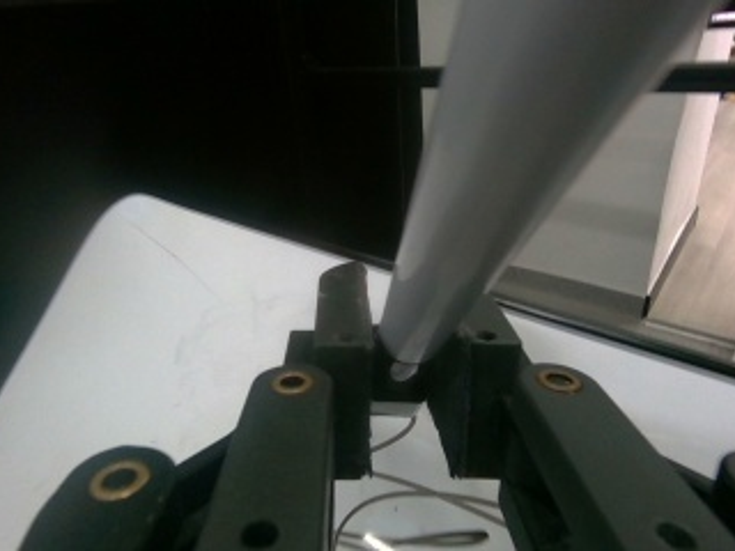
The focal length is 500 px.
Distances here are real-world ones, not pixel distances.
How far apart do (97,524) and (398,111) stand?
1270 mm

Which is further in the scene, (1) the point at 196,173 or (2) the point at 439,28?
(2) the point at 439,28

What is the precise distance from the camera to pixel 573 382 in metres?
0.071

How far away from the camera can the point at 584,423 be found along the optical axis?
0.203ft

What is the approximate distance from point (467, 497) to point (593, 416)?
0.057 metres

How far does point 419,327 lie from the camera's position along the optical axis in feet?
0.239

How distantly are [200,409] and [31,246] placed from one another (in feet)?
2.562

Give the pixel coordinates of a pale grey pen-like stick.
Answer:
(506, 173)

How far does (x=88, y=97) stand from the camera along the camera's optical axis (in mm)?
800

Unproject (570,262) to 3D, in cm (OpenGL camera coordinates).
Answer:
(61.3, 3.8, -152.8)

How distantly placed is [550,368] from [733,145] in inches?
124.54

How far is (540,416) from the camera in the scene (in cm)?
6.4

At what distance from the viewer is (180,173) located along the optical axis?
3.157 feet

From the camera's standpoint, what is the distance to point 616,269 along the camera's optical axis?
1465mm

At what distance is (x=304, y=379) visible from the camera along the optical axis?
7.2 cm

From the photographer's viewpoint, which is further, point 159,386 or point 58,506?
point 159,386

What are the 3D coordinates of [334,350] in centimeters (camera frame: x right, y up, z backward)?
(-0.5, -1.1, -7.6)

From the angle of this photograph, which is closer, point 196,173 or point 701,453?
point 701,453
